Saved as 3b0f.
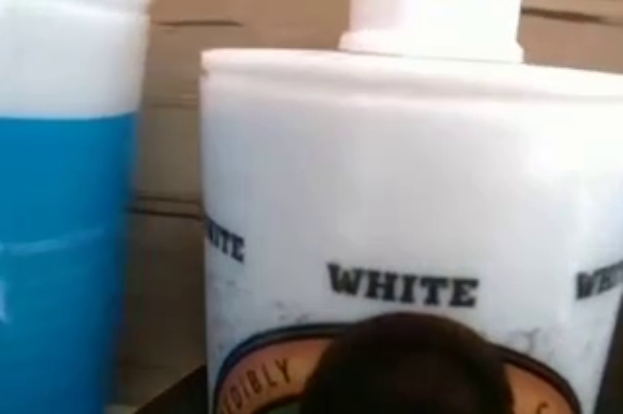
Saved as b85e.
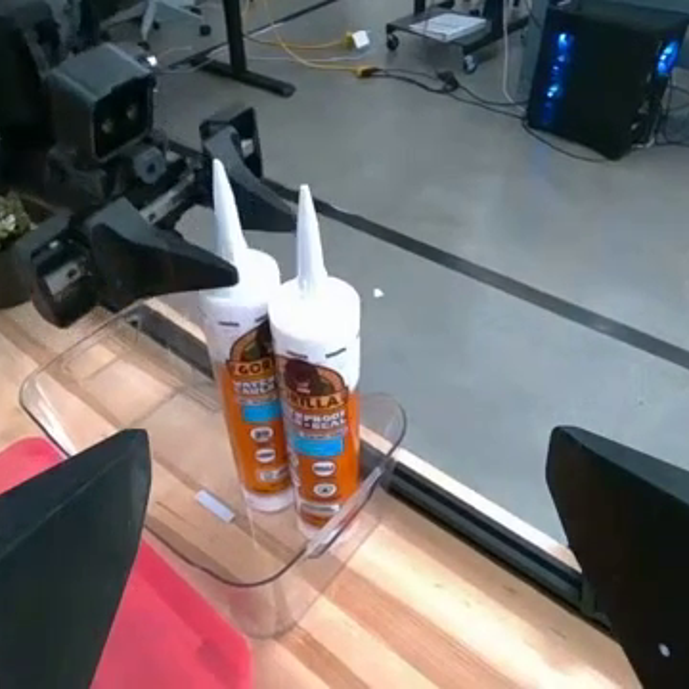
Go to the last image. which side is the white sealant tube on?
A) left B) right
A
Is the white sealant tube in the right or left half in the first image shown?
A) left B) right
B
